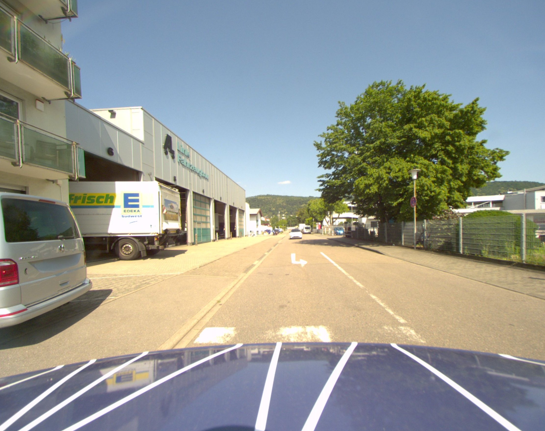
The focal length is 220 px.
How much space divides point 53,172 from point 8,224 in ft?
18.8

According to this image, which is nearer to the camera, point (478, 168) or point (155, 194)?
point (155, 194)

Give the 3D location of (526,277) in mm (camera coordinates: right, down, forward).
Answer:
(7171, 1743, 5943)

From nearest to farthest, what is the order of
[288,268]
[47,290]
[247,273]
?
[47,290]
[247,273]
[288,268]

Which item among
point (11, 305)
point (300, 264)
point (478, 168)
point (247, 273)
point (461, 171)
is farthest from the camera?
point (478, 168)

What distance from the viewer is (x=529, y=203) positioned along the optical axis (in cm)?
4874

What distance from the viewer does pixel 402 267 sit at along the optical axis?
864cm

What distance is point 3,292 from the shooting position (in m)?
2.59

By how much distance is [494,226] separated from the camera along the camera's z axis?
26.9ft

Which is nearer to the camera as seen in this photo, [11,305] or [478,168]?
[11,305]

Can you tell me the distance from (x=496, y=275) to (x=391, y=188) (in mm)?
10365

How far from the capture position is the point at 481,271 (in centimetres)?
704

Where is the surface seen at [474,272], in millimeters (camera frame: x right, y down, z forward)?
(6636, 1879, 6968)

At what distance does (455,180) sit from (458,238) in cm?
648

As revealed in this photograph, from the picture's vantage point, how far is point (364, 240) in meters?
21.9

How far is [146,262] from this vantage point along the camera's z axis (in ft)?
35.1

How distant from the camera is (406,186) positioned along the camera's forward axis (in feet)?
48.1

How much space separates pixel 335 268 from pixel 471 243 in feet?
18.8

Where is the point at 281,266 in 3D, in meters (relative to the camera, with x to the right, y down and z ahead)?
(0.39, 2.27, 9.67)

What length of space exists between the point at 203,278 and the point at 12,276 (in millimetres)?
4838

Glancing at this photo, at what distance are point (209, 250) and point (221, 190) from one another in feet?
41.8

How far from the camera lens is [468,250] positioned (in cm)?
889
